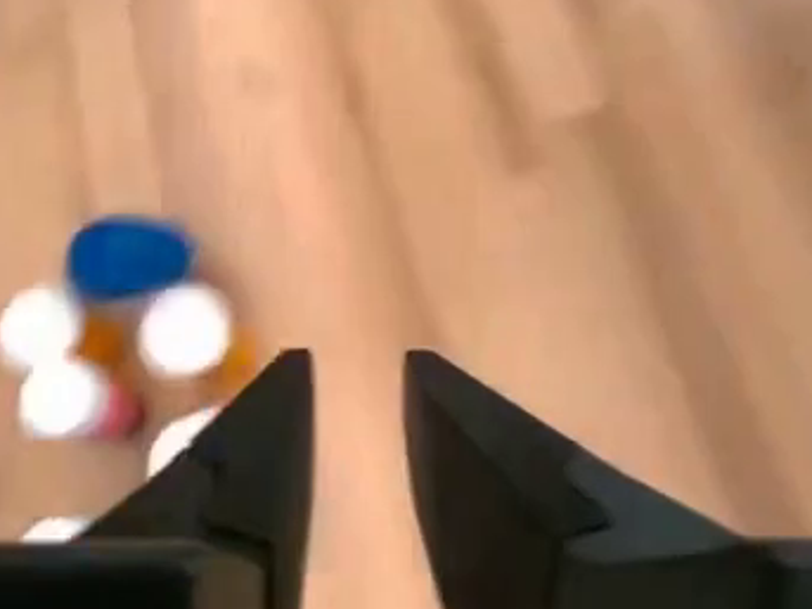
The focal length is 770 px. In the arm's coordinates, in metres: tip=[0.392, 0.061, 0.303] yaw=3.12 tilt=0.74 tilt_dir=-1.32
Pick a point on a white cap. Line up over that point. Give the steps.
White cap: at (185, 323)
Going straight down, the gripper lands at: (461, 489)
Gap right in the image ≈ -0.128 m
Gap up in the image ≈ 0.077 m
Image right, in the arm's axes = (cos(yaw), sin(yaw)) = (cos(3.12), sin(3.12)) = (-1.000, 0.022)
Image up, in the arm's axes = (-sin(yaw), cos(yaw)) = (-0.022, -1.000)
Move = gap right × image right + gap up × image up = -0.128 × (-1.000, 0.022) + 0.077 × (-0.022, -1.000) = (0.126, -0.080) m
Goal = tip + move = (0.392, 0.061) + (0.126, -0.080) = (0.518, -0.019) m
Length of the move = √(0.126² + (-0.080)²) = 0.149 m
Lined up already (within 0.02 m)? 0.149 ≥ 0.02, so no
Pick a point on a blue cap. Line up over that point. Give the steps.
Blue cap: at (126, 252)
Going straight down, the gripper lands at: (461, 489)
Gap right in the image ≈ -0.153 m
Gap up in the image ≈ 0.111 m
Image right, in the arm's axes = (cos(yaw), sin(yaw)) = (cos(3.12), sin(3.12)) = (-1.000, 0.022)
Image up, in the arm's axes = (-sin(yaw), cos(yaw)) = (-0.022, -1.000)
Move = gap right × image right + gap up × image up = -0.153 × (-1.000, 0.022) + 0.111 × (-0.022, -1.000) = (0.151, -0.114) m
Goal = tip + move = (0.392, 0.061) + (0.151, -0.114) = (0.543, -0.053) m
Length of the move = √(0.151² + (-0.114)²) = 0.189 m
Lined up already (within 0.02 m)? 0.189 ≥ 0.02, so no
